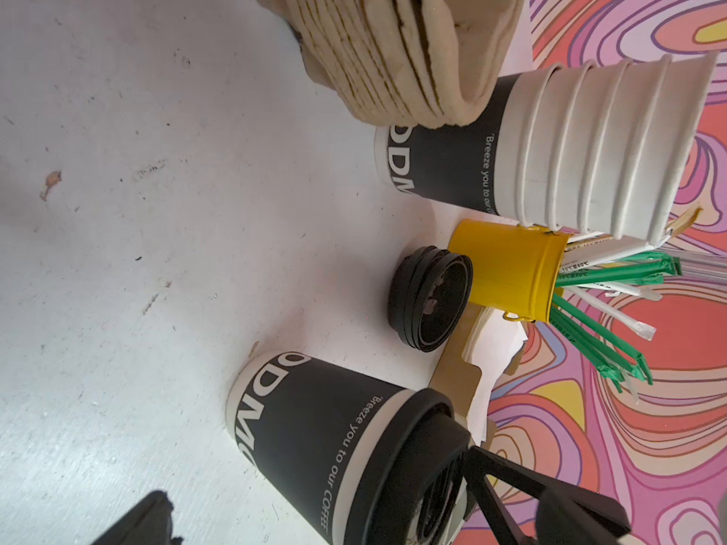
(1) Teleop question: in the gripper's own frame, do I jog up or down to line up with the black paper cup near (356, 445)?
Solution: down
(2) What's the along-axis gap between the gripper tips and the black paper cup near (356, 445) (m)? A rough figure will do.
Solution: 0.06 meters
